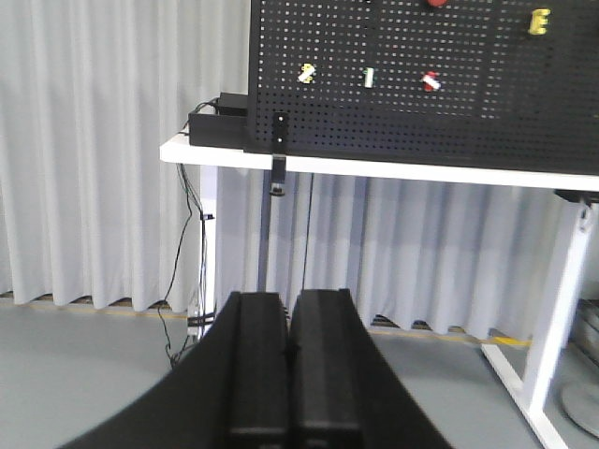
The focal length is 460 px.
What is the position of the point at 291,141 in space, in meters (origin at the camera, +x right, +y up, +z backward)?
(0.004, 0.135, -0.995)

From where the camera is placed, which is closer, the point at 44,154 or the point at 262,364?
the point at 262,364

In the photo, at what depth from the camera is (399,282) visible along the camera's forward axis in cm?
186.1

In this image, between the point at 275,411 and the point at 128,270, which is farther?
the point at 128,270

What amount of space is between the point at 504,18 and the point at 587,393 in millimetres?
1356

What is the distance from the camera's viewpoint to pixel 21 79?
167.1cm

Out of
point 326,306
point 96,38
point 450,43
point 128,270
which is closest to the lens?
point 326,306

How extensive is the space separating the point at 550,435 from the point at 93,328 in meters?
1.595

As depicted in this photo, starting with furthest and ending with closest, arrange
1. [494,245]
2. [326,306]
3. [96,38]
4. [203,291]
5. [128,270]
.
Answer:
1. [128,270]
2. [494,245]
3. [96,38]
4. [203,291]
5. [326,306]

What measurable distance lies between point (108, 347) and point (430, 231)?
1.274 metres

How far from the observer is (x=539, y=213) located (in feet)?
5.766

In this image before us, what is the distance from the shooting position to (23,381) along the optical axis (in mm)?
1469

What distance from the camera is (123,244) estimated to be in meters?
1.873

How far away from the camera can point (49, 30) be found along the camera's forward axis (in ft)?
5.280

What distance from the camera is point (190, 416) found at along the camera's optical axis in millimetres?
72

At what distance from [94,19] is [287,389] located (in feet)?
5.876

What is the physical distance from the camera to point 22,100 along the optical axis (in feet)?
5.550

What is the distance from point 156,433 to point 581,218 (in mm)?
1450

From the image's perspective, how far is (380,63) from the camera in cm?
94.3

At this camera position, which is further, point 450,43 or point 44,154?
point 44,154

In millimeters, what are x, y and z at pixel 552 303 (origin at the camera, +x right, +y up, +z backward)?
(788, -298, -1395)

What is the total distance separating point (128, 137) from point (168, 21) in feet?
1.425

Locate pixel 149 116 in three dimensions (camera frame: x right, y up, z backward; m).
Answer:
(-0.516, 0.323, -1.705)
